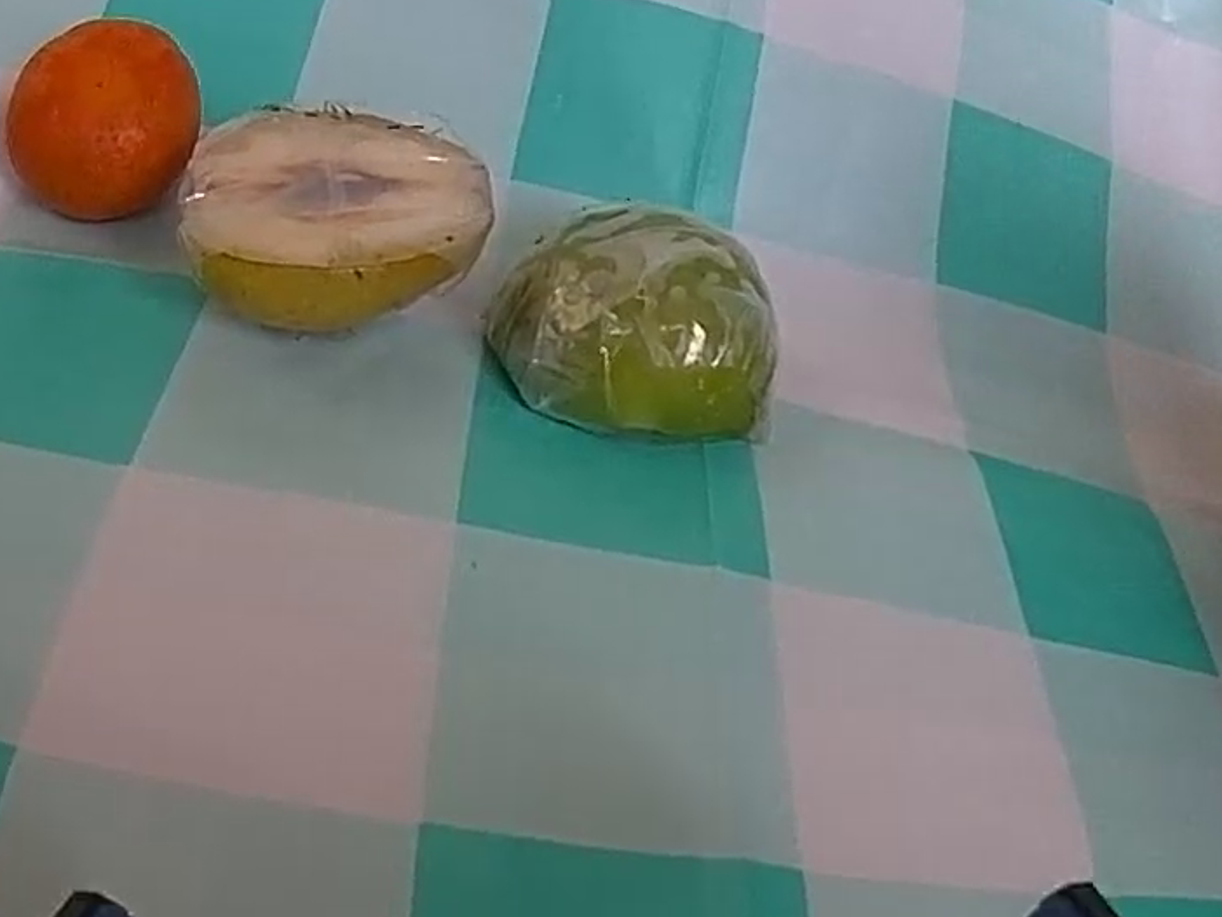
> If I tell you to grab whichever is farther right in the image, which do you take, the wrapped cut pale half fruit @ (333, 241) or the wrapped green fruit @ (630, 325)?
The wrapped green fruit.
> After turning the printed photo 180 degrees, which side of the wrapped green fruit @ (630, 325) is the wrapped cut pale half fruit @ (333, 241) on, left or right?
Right.
